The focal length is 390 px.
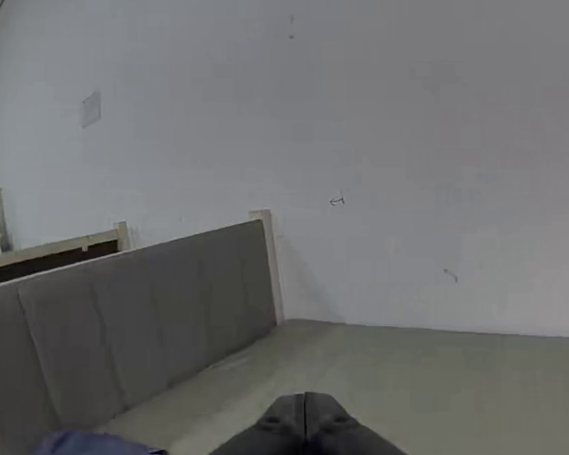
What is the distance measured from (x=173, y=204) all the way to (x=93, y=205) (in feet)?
2.37

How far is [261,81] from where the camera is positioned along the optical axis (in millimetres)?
1247

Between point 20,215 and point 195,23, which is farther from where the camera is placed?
point 20,215

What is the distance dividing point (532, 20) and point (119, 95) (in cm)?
172.7

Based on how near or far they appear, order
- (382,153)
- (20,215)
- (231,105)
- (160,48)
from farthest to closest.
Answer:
(20,215) → (160,48) → (231,105) → (382,153)

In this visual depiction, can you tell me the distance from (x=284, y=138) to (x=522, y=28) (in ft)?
2.56

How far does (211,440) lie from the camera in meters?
0.67

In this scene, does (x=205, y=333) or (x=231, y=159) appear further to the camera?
(x=231, y=159)

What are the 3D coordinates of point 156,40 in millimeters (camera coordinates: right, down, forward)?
(-567, -821, 1525)

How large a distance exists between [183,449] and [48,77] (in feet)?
8.35

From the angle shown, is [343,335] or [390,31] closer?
[390,31]

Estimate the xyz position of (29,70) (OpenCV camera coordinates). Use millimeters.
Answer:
(-1968, -1214, 2421)

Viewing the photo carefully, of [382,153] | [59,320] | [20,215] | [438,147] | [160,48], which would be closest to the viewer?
[59,320]

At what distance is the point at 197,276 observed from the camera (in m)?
1.02

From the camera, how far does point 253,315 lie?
1.19m

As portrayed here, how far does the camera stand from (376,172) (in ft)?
3.54

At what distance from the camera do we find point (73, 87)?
2001mm

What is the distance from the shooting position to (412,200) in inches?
40.64

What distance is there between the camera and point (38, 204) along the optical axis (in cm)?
255.2

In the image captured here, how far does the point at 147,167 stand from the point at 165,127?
0.22 meters

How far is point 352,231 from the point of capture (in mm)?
1154

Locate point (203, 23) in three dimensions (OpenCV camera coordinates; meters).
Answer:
(-0.317, -0.791, 1.356)

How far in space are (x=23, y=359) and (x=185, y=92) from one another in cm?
116.2
